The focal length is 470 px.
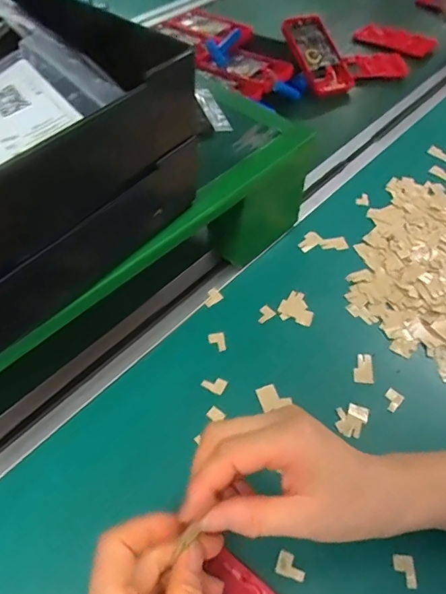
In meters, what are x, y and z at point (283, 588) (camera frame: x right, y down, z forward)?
(0.038, 0.184, 0.293)

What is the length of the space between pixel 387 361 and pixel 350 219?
16.8 cm

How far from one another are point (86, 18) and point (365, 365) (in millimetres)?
324

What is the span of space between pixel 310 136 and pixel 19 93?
237 millimetres

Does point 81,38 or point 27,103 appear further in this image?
point 81,38

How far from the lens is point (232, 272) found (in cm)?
43.9

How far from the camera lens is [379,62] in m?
0.707

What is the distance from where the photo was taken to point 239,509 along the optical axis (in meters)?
0.239

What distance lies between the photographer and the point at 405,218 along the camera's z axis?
495mm

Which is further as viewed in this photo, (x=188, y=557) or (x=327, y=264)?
(x=327, y=264)

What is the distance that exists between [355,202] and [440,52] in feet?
2.020

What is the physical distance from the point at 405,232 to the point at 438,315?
0.107 meters

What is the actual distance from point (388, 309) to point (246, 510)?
0.821 feet

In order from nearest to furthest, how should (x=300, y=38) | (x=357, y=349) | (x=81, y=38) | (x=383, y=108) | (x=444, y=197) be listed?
(x=81, y=38)
(x=357, y=349)
(x=444, y=197)
(x=300, y=38)
(x=383, y=108)

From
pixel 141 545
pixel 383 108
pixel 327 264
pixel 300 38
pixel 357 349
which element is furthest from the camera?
pixel 383 108

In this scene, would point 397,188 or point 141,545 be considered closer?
point 141,545

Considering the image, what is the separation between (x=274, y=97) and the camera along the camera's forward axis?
61.9cm

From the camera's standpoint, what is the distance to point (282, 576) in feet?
0.974

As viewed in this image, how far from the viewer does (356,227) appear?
485 mm

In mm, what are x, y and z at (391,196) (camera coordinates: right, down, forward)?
(187, -112, 517)

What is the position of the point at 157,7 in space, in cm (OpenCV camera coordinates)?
(-12.3, -54.8, 88.1)

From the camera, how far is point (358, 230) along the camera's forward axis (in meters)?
0.483

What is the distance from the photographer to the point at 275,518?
0.238 m
